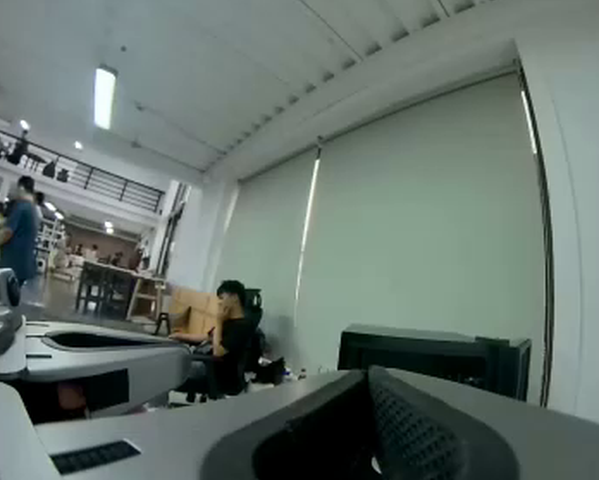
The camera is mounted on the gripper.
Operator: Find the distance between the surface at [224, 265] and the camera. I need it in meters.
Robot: Roughly 3.654 meters from the viewpoint.
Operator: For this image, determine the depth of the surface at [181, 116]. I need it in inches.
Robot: Close to 136.2 inches.
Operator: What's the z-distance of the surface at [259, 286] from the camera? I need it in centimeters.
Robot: Looks like 286.7 centimeters.
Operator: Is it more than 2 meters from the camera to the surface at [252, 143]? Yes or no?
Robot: Yes
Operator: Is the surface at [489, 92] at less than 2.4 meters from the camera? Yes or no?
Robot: Yes
